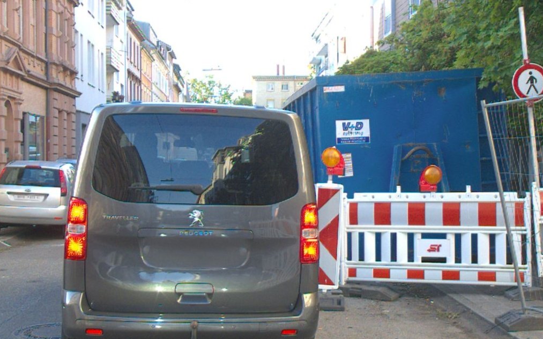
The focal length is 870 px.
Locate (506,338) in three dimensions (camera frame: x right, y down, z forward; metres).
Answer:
(2.04, 1.40, 7.50)

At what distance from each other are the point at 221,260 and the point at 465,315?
12.7 feet

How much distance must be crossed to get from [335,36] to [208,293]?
66.1 metres

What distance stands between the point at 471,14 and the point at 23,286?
742cm

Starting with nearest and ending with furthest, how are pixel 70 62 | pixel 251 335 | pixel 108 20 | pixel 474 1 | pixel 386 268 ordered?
1. pixel 251 335
2. pixel 386 268
3. pixel 474 1
4. pixel 70 62
5. pixel 108 20

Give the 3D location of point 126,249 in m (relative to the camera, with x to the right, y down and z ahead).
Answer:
(-0.97, 0.51, 5.82)

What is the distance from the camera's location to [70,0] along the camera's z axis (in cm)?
3603

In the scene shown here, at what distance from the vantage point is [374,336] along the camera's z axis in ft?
25.4

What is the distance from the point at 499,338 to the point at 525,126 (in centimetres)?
850

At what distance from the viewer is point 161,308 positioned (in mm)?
5772

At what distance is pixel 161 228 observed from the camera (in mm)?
5769

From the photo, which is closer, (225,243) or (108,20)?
(225,243)

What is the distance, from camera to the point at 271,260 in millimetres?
5918

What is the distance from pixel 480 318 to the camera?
851cm

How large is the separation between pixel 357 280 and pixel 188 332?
13.6 ft

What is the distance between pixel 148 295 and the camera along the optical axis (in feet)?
18.9

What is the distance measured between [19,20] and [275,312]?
80.3ft

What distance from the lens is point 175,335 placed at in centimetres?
576

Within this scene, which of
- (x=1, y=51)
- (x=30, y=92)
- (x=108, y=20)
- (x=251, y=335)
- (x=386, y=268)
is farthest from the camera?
(x=108, y=20)

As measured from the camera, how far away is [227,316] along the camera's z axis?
583 cm

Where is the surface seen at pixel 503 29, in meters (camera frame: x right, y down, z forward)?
(2.73, -1.57, 10.10)

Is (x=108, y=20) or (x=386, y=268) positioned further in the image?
(x=108, y=20)

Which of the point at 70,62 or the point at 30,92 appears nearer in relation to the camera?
the point at 30,92
